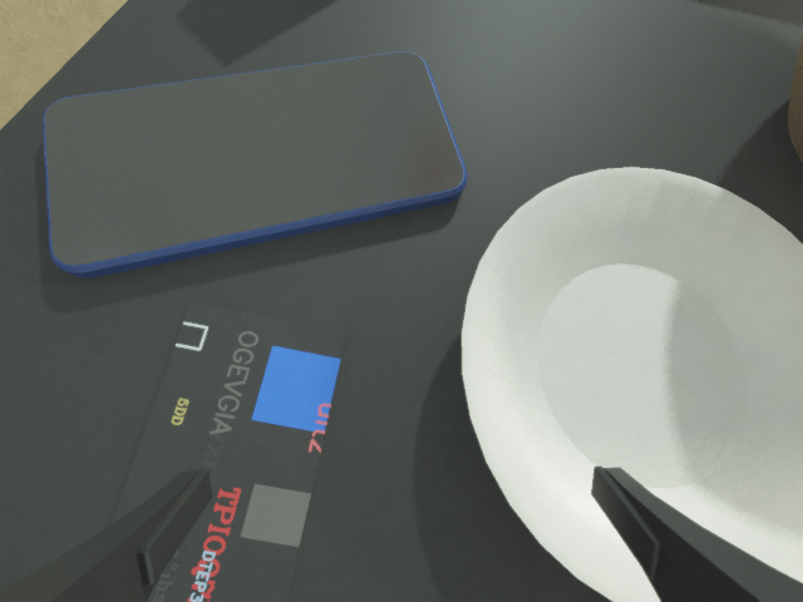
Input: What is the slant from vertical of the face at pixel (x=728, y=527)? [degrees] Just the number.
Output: 59
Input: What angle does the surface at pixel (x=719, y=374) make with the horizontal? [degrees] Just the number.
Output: 0
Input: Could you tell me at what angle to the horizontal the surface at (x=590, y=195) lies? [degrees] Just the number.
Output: 31
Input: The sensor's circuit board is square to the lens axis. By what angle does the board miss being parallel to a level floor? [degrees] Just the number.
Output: 16
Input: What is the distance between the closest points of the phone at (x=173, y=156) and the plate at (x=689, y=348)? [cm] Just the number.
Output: 2.5
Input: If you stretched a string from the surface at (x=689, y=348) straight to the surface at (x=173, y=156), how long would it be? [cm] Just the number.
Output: 19.8
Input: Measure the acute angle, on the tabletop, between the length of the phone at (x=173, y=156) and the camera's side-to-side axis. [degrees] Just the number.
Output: 16
